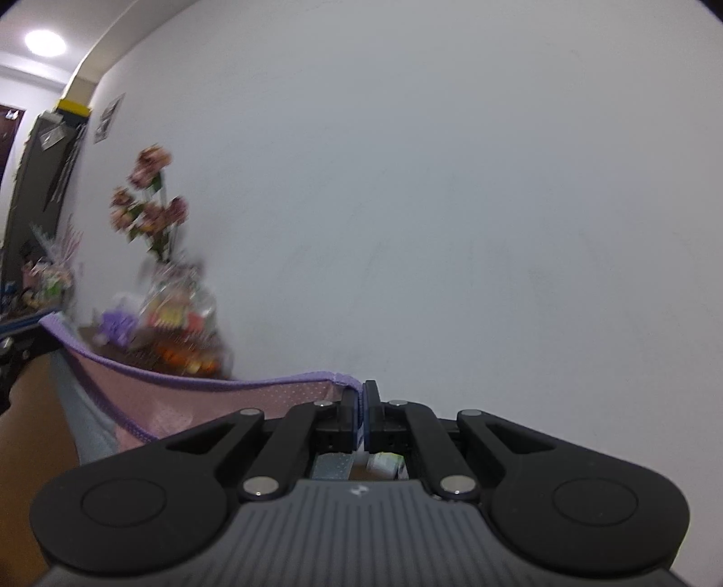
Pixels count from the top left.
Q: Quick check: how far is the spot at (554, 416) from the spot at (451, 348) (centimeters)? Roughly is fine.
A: 22 centimeters.
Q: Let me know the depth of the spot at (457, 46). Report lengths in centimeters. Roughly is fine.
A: 56 centimeters.
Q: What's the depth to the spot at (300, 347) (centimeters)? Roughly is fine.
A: 72 centimeters.
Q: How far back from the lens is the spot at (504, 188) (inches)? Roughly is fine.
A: 21 inches.
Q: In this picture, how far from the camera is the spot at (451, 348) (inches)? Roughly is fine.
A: 23 inches.
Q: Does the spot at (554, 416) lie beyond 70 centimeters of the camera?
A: Nope.
